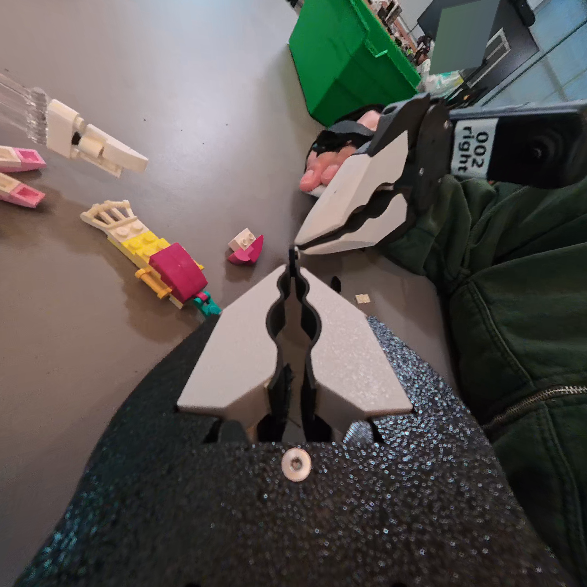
**Question:** How far is point 397,293 from me, looking through this camera in centimetres? Roughly is fine.
**Answer:** 29 cm

**Question:** Which of the two, point 20,171 or point 511,219, is further from the camera?
**Answer:** point 511,219

**Question:** what is the distance from camera to point 402,81 minus the distance to point 258,247
Measure in centimetres. Roughly is fine.
**Answer:** 14 cm

**Question:** Of the two, point 170,122 and point 306,111, which is closest to the camera?
**Answer:** point 170,122

**Question:** I'd like to know the distance between point 397,293 and point 170,122. Measure in centimetres. Roughly is fine.
**Answer:** 27 cm

